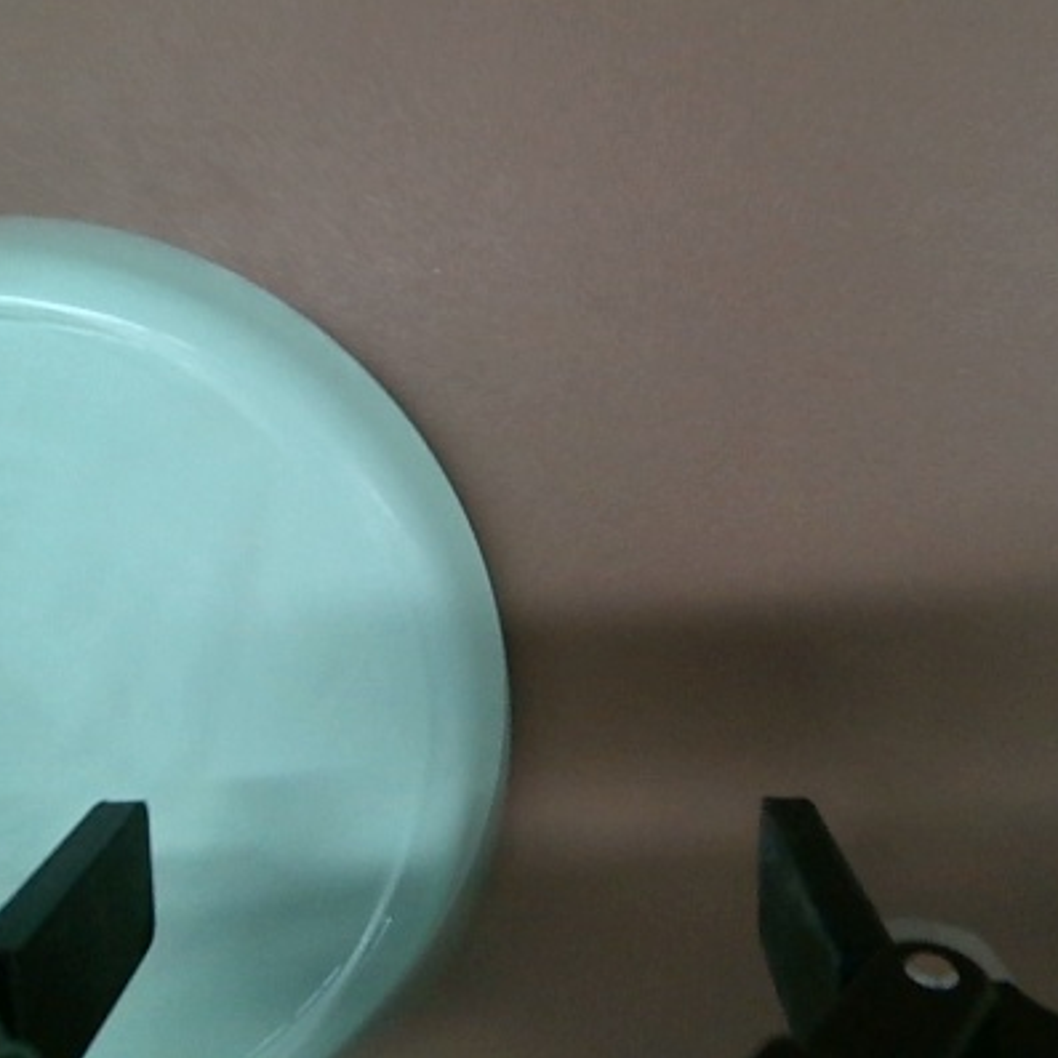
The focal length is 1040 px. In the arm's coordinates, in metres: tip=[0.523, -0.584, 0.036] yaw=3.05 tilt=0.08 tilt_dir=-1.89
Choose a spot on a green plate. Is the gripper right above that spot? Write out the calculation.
Green plate: at (33, 608)
Spot straight below the gripper: (462, 767)
Error right in the image ≈ -0.081 m
Error up in the image ≈ 0.031 m
Image right, in the arm's axes = (cos(yaw), sin(yaw)) = (cos(3.05), sin(3.05)) = (-0.996, 0.091)
Image up, in the arm's axes = (-sin(yaw), cos(yaw)) = (-0.091, -0.996)
Move = error right * image right + error up * image up = -0.081 * (-0.996, 0.091) + 0.031 * (-0.091, -0.996) = (0.078, -0.038) m
Target = tip + move = (0.523, -0.584) + (0.078, -0.038) = (0.601, -0.622) m
Distance to move = sqrt(0.078^2 + (-0.038)^2) = 0.087 m
Lined up (within 0.02 m)? 0.087 >= 0.02, so no
